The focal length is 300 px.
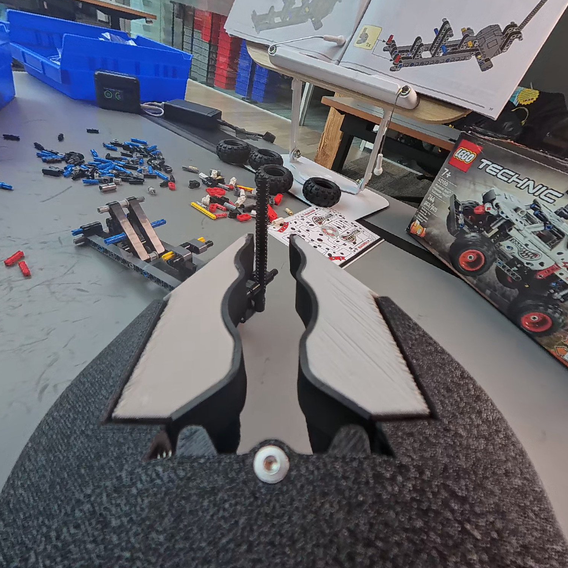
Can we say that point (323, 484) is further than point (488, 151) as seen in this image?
No

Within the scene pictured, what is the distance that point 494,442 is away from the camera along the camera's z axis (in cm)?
6.2

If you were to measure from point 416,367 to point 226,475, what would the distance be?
49 millimetres

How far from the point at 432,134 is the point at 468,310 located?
146.8 cm

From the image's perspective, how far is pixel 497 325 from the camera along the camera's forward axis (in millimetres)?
323

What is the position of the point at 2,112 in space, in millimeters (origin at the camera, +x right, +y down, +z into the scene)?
(-420, -256, 427)

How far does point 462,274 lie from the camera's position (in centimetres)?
37.0

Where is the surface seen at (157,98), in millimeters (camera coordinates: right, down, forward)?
(-292, -431, 672)

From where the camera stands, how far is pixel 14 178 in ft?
1.013

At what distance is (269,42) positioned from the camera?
407 millimetres

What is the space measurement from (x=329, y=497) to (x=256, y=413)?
14.7cm

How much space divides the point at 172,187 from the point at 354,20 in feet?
1.003

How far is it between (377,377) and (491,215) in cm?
34.6

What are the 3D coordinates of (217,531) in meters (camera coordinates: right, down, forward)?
(-0.010, 0.036, 0.046)

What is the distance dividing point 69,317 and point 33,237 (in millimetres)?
105

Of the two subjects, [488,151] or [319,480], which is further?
[488,151]

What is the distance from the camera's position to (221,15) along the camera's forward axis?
416.7 cm

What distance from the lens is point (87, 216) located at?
0.954 feet

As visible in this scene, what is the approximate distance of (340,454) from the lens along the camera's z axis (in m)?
0.059

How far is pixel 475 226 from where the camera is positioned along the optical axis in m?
0.351
